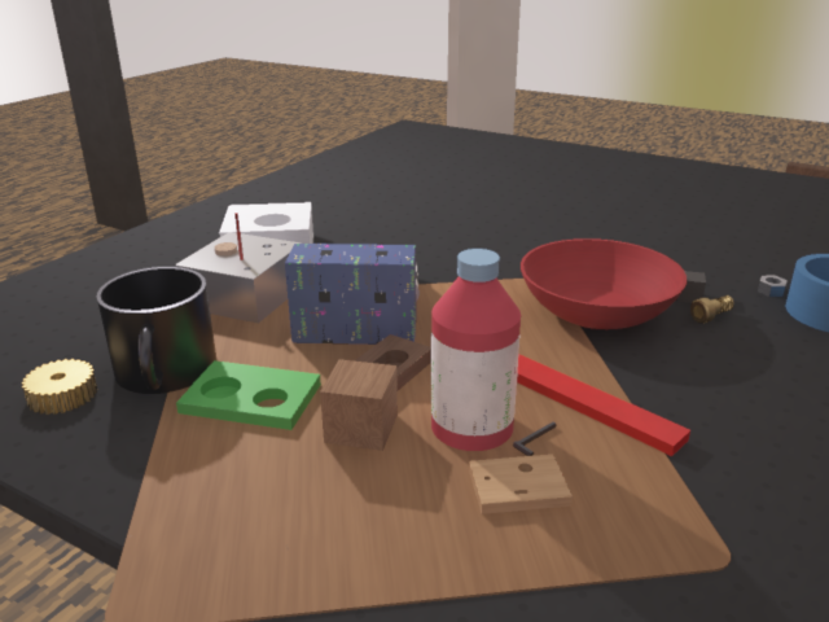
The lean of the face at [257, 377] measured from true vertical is 90°.
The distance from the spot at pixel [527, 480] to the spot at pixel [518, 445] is 1.8 inches.
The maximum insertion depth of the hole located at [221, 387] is 0.4 inches.
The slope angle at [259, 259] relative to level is 1°.
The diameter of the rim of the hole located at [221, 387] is 1.4 inches.
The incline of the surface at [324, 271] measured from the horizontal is 89°.
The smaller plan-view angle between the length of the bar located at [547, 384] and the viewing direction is 45°.
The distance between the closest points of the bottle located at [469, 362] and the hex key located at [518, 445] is 0.3 inches.
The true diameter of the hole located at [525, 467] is 0.4 inches.
